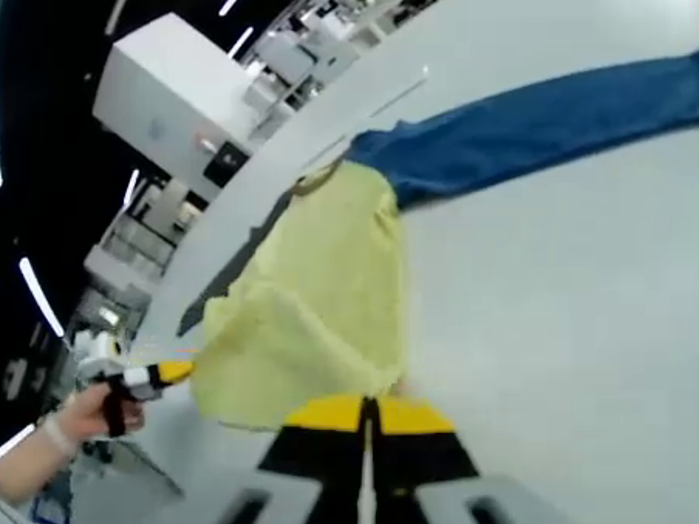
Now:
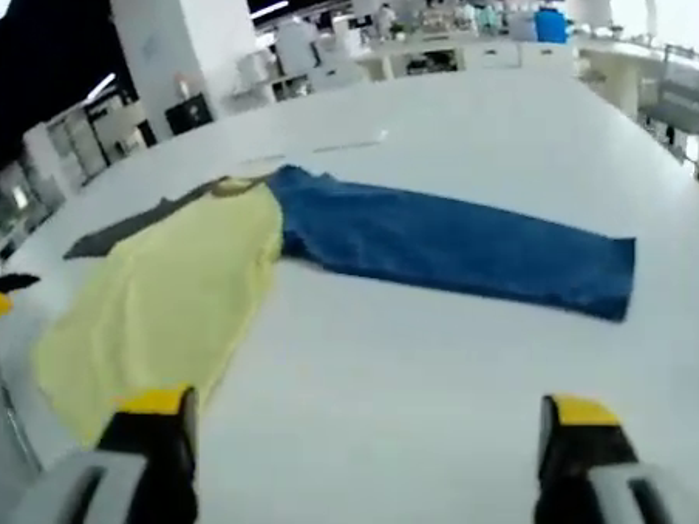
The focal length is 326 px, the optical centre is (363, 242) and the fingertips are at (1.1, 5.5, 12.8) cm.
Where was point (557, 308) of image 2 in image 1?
[679, 129]
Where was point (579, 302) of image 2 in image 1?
out of view
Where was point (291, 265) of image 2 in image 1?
[415, 210]
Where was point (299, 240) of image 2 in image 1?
[412, 186]
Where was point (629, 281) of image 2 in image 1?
out of view
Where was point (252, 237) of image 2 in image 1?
[363, 206]
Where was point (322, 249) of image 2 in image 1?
[440, 181]
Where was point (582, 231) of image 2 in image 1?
[657, 59]
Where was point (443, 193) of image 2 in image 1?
[520, 84]
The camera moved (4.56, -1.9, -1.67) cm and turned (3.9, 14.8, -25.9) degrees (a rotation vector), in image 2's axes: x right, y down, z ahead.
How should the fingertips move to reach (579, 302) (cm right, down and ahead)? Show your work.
In image 1: out of view, so can't triangulate
Depth by eye ≈ 18.1 cm
Right of the camera ≈ 14.5 cm
Down from the camera ≈ 4.0 cm
From the fingertips = (right, down, depth) - fingertips = (14.5, 4.0, 18.1) - (1.1, 5.5, 12.8) = (13.4, -1.5, 5.3) cm
If I closed now, would that point be between the fingertips? no
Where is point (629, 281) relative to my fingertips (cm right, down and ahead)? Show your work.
In image 1: out of view, so can't triangulate
Depth by eye ≈ 17.8 cm
Right of the camera ≈ 19.5 cm
Down from the camera ≈ 2.8 cm
From the fingertips = (right, down, depth) - fingertips = (19.5, 2.8, 17.8) - (1.1, 5.5, 12.8) = (18.4, -2.7, 5.0) cm
If I closed now, would that point be between the fingertips? no
